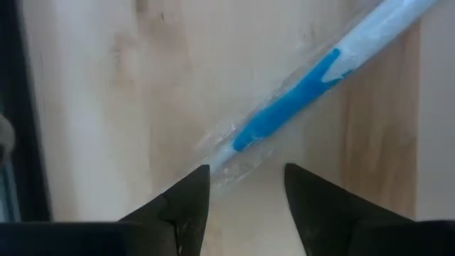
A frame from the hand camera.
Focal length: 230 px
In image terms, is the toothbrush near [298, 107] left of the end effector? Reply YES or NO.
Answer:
NO
